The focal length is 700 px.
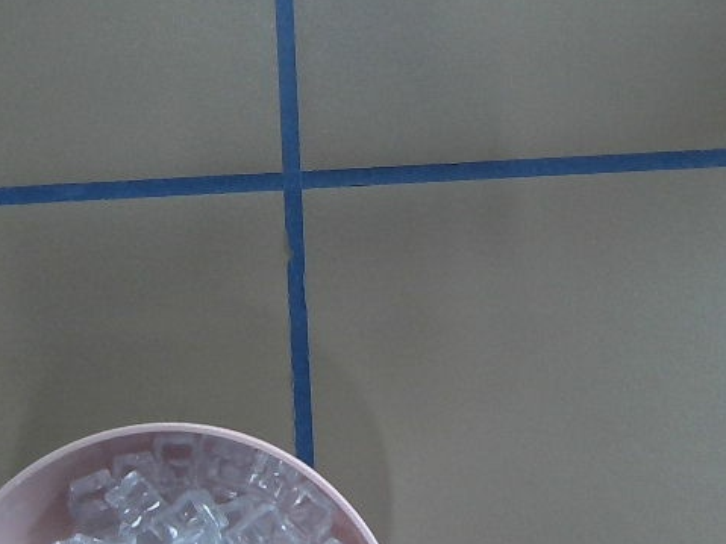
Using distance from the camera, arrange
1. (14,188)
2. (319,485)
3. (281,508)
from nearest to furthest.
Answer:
(319,485)
(281,508)
(14,188)

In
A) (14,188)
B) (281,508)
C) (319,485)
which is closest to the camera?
(319,485)

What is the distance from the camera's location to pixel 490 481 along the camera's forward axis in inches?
15.34

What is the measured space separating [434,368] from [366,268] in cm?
6.7

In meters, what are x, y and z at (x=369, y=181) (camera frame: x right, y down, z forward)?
(0.003, -0.051, 0.396)

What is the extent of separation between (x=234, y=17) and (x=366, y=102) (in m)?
0.089

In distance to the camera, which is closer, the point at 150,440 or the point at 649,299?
the point at 150,440

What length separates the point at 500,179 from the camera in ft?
1.309

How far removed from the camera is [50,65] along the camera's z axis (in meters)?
0.390

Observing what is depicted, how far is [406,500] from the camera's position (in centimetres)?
38.7

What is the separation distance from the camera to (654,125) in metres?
0.404

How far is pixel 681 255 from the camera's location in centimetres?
40.1

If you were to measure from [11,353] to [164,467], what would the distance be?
123mm

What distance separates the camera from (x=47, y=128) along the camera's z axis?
0.389m

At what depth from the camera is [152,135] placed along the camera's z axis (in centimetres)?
39.1

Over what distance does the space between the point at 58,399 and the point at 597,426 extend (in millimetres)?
300

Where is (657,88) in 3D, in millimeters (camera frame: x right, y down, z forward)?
(166, -104, 405)

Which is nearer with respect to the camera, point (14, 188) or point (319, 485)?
point (319, 485)

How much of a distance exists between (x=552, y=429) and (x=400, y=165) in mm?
169

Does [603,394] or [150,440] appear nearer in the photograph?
[150,440]

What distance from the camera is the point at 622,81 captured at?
405mm

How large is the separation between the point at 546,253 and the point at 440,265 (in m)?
0.060

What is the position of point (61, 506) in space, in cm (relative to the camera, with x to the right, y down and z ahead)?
(-14.8, 11.6, 33.7)
